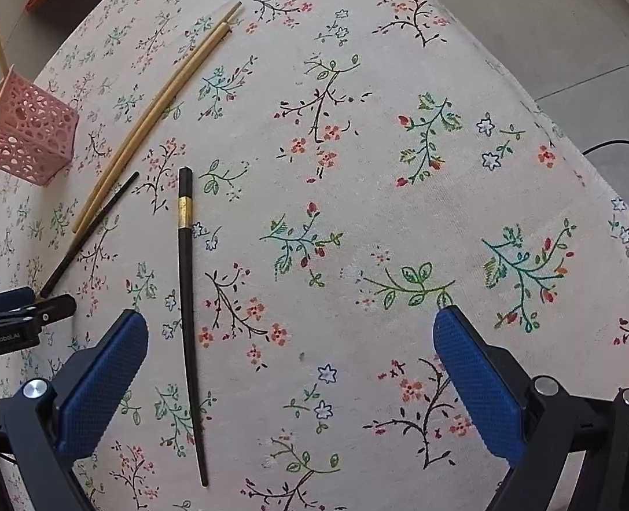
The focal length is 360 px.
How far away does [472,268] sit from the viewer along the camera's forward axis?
0.149 metres

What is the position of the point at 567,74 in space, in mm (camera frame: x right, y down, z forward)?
(371, -242, 367)

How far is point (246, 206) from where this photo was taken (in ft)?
0.649

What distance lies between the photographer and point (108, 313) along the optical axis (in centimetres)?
22.6

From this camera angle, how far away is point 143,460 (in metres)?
0.194

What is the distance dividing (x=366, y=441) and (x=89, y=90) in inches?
16.08

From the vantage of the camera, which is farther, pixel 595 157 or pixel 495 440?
pixel 595 157

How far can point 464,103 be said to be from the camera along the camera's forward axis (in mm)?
161

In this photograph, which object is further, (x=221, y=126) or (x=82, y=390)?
(x=221, y=126)

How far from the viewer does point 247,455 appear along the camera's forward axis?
0.171 m

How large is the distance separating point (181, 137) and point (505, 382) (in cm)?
23.7

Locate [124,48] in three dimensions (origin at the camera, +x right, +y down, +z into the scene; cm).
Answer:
(-20.2, -21.6, 29.3)

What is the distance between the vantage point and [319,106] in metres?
0.192

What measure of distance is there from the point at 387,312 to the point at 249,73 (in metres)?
0.177

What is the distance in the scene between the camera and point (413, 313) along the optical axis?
15.6 cm

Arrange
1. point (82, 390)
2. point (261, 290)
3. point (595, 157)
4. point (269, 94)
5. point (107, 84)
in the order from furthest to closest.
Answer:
point (595, 157) → point (107, 84) → point (269, 94) → point (261, 290) → point (82, 390)

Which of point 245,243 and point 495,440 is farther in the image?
point 245,243

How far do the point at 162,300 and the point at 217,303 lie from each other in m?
0.043

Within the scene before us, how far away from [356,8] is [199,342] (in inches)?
9.22

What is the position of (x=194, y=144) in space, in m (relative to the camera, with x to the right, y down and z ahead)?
(-0.081, -0.073, 0.222)

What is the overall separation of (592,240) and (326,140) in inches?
5.82

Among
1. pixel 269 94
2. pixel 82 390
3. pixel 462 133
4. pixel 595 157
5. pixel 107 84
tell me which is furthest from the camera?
pixel 595 157

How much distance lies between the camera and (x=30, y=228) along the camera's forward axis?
0.297 meters
